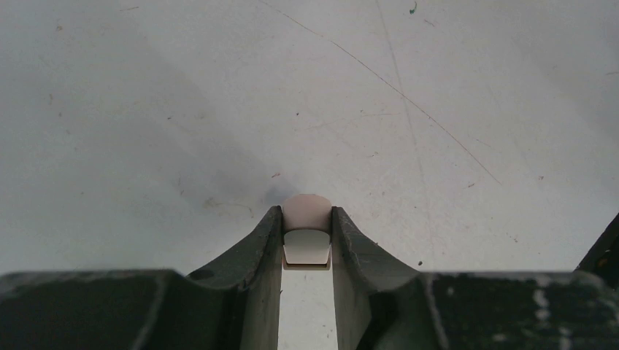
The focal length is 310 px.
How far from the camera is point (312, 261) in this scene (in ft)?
0.54

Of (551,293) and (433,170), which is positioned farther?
(433,170)

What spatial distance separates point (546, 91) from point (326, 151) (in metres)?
0.20

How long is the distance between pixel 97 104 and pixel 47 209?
9.1cm

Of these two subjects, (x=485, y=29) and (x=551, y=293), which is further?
(x=485, y=29)

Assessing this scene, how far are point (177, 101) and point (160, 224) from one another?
10.0 cm

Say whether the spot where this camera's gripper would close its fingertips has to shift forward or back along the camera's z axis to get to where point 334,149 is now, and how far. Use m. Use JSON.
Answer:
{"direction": "forward", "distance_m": 0.110}

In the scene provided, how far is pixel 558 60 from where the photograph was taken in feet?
0.91

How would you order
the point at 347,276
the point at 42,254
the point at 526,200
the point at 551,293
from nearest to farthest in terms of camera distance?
the point at 551,293 < the point at 347,276 < the point at 42,254 < the point at 526,200

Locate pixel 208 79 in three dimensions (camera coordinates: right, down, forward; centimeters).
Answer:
(-8.4, -8.0, 25.7)

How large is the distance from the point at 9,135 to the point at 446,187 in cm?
35.4

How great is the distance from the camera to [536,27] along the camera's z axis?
0.910ft

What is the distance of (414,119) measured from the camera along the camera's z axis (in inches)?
10.44

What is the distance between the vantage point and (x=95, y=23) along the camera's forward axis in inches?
10.01

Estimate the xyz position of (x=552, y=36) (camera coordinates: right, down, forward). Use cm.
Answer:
(21.6, -12.6, 27.8)

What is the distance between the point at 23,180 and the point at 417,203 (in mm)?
314

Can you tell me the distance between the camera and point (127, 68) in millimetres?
253

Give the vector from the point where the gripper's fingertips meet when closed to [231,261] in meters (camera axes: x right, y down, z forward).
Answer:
(-0.020, 0.005, -0.066)

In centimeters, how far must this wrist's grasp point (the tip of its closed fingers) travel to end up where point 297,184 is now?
10.7

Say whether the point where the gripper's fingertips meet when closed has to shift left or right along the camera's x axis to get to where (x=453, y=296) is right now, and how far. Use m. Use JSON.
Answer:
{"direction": "right", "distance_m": 0.016}

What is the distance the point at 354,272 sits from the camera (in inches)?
2.94

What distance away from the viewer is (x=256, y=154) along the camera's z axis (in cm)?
25.5

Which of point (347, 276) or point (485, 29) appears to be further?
point (485, 29)

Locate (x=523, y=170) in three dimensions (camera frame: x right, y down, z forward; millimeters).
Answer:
(183, -5, 268)

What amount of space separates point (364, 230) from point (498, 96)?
166 millimetres

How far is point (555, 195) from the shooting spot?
26.8 centimetres

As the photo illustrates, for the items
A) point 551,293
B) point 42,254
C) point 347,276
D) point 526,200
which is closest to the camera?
point 551,293
